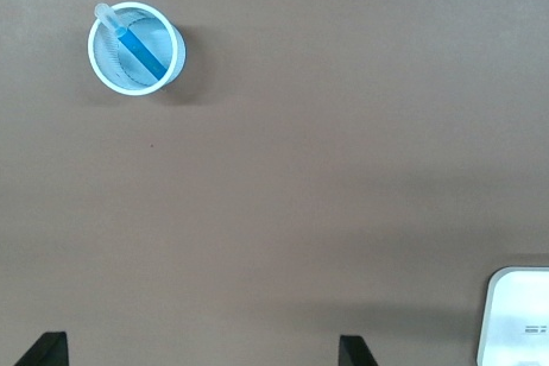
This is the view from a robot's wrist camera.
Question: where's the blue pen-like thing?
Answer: it's sitting in the round white mesh cup.

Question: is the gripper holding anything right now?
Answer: no, its fingers are apart with nothing between them.

Question: Along the approach axis only, how far from the fingertips to the blue marker at (x=138, y=52)? No need to be exact.
Answer: 14 inches.

Question: Please say if the blue marker at (x=138, y=52) is on the left or right of the tool.
Answer: Left.

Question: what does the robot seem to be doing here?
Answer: probably a pick-and-place task

